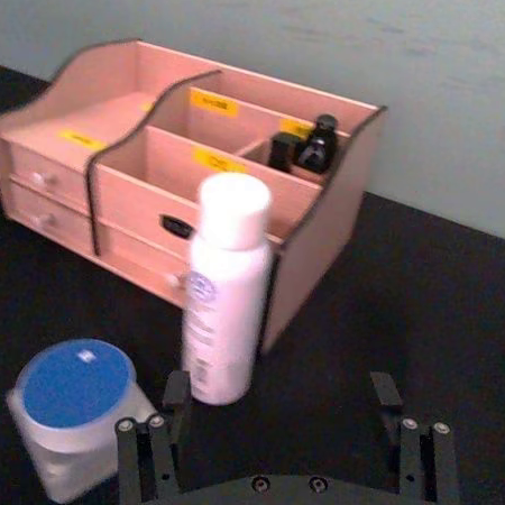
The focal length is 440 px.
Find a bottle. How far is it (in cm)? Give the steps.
Location: (223, 308)
Edge pixels: (187, 283), (266, 294)
Apparent size = sqrt((266 - 187)^2 + (294 - 283)^2) = 80 px
Physical size ≈ 4.4 cm
Depth = focal length * physical size / apparent size = 440 * 4.4 / 80 = 24.2 cm
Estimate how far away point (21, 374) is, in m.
0.281
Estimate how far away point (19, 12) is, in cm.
69.6
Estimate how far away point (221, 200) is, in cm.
20.4
